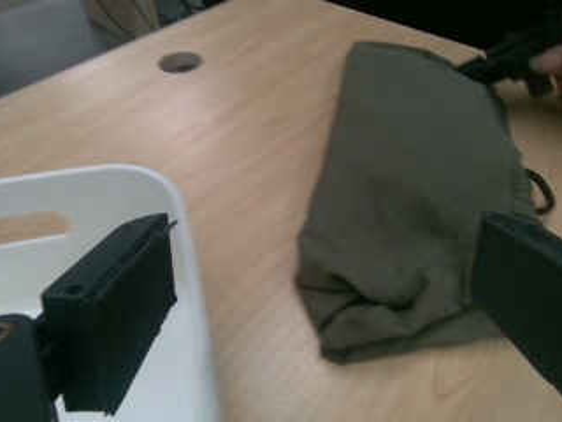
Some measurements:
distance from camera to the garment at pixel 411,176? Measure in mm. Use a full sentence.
The camera is separated from the garment at pixel 411,176 by 235 mm.
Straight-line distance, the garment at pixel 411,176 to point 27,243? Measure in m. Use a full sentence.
The segment joining the garment at pixel 411,176 and point 27,243 has a length of 0.222 m.
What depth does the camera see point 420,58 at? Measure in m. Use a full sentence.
Point 420,58 is at a depth of 0.346 m.
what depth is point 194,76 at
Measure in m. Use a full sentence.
Along the camera's viewing axis, point 194,76 is 0.413 m out.
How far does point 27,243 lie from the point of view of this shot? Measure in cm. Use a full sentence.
Measured from the camera, point 27,243 is 20.2 cm away.
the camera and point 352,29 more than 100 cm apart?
No.
